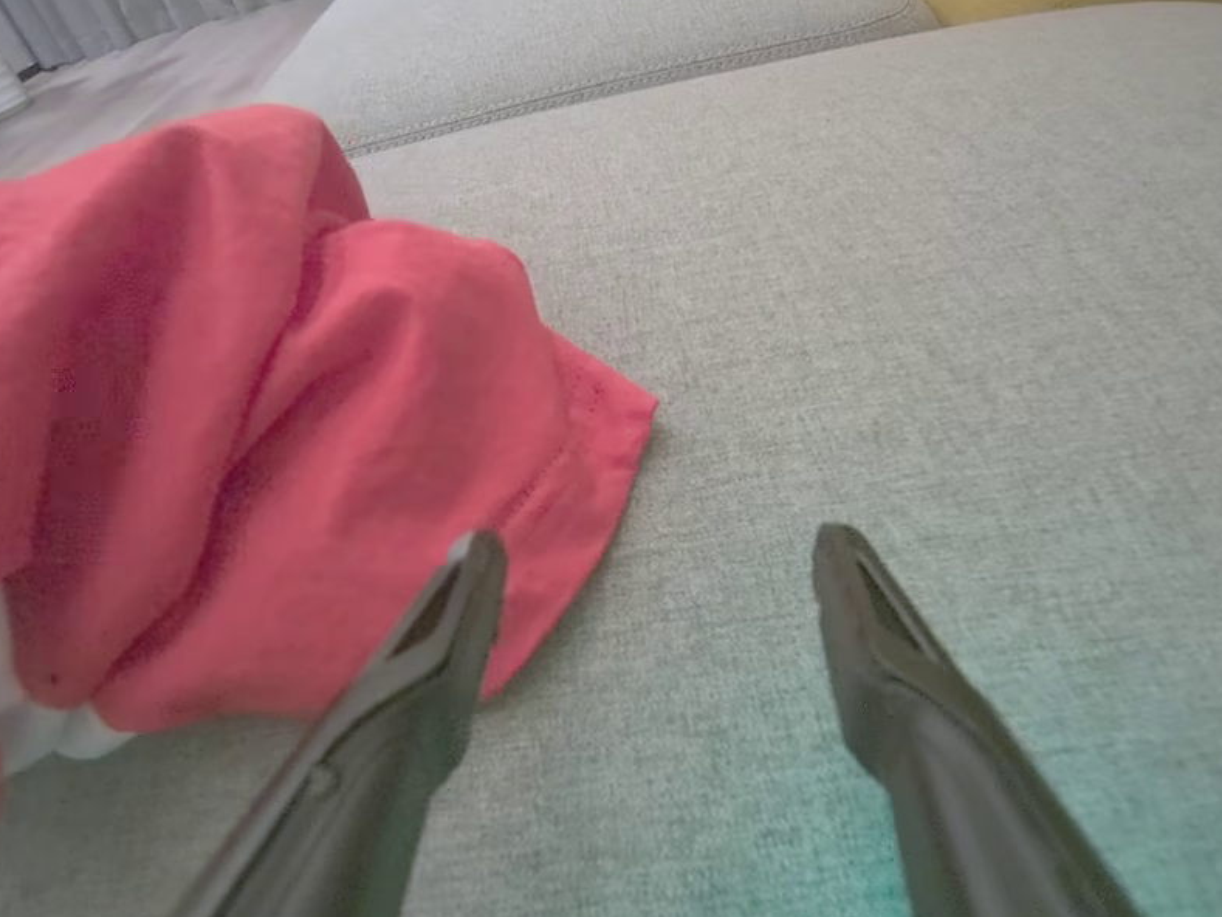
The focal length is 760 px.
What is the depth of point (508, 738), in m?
0.131
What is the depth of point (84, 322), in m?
0.117
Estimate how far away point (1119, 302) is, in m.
0.178
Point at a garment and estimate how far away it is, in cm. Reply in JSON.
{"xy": [121, 383], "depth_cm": 12.0}
